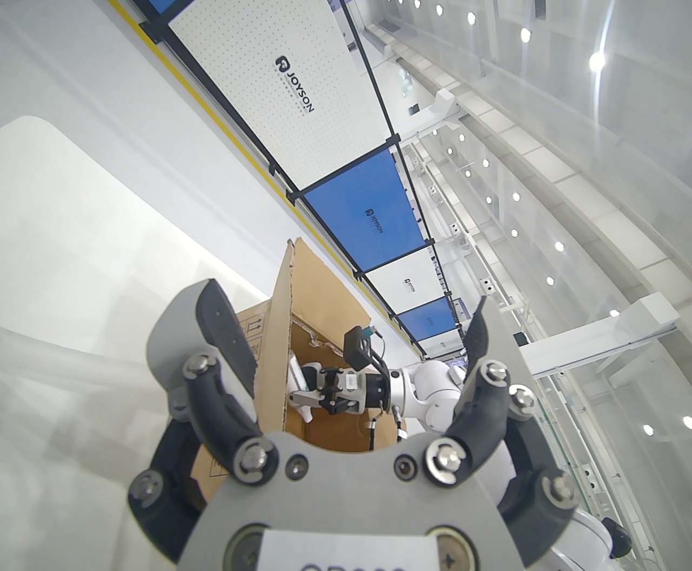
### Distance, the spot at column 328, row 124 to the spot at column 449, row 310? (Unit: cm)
It comes to 354.6 centimetres.

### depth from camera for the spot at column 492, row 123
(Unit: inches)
About 301.1 inches.

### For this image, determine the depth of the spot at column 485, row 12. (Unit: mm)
It's 6565 millimetres away.

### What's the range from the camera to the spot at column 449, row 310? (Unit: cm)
Roughly 451.2 centimetres.

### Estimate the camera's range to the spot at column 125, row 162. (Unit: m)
About 1.052 metres.

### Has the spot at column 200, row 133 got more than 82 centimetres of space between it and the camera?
yes

